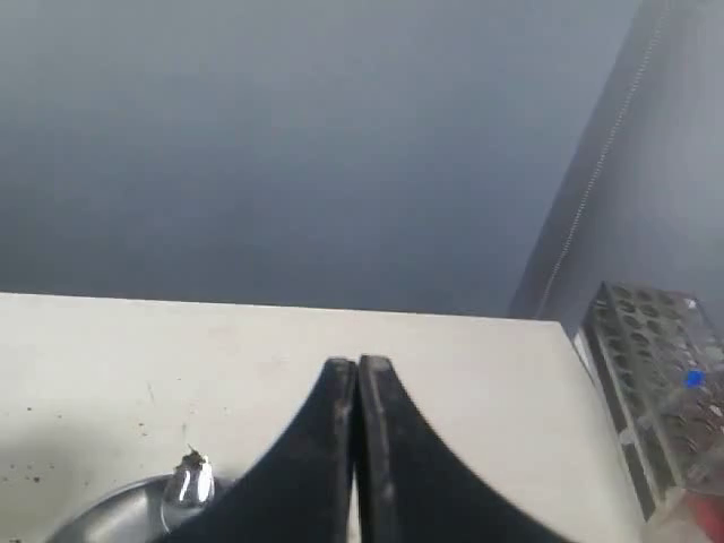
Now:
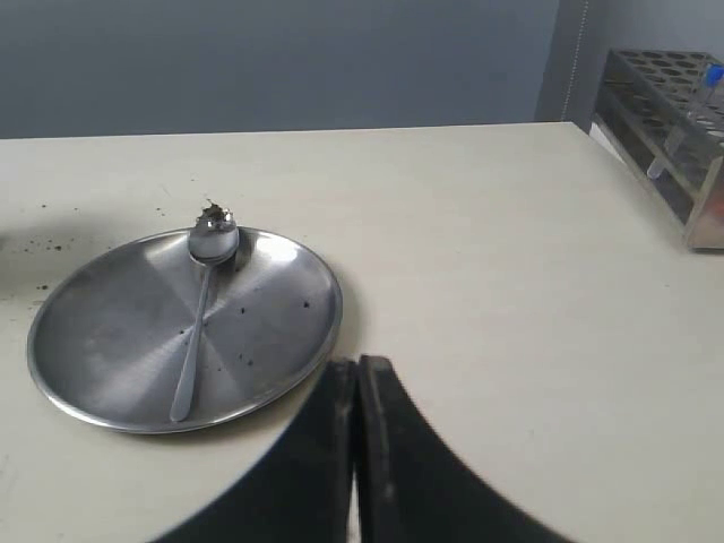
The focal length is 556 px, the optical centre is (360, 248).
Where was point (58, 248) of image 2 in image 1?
[36, 479]
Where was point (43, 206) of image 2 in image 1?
[28, 409]
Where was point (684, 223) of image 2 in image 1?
[646, 520]
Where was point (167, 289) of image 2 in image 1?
out of view
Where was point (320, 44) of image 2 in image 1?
[326, 184]
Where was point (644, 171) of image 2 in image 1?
[616, 430]
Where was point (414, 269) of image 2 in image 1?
out of view
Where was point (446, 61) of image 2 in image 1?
[446, 207]
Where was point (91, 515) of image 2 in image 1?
out of view
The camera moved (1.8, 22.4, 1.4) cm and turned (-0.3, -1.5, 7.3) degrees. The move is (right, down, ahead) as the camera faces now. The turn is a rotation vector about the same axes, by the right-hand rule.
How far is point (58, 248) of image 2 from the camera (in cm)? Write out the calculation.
Same point in image 1: (36, 479)
Lens distortion: small
With the camera's turn undone = (36, 479) rotated by (0.3, 1.5, -7.3) degrees = (87, 510)
Disparity in y = 510 − 248 = 262 px
Pixels from centre = 510 − 248 = 262 px
Depth = (focal length × move down − pixels from centre × move ahead) / disparity = (556 × 22.4 − 262 × 1.4) / 262 = (12454.4 − 366.8) / 262 = 12087.6 / 262 = 46.1 cm
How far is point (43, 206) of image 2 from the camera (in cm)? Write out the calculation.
Same point in image 1: (28, 409)
Lens distortion: small
With the camera's turn undone = (28, 409) rotated by (0.3, 1.5, -7.3) degrees = (70, 443)
Disparity in y = 443 − 206 = 237 px
Pixels from centre = 443 − 248 = 195 px
Depth = (focal length × move down − pixels from centre × move ahead) / disparity = (556 × 22.4 − 195 × 1.4) / 237 = (12454.4 − 273) / 237 = 12181.4 / 237 = 51.4 cm
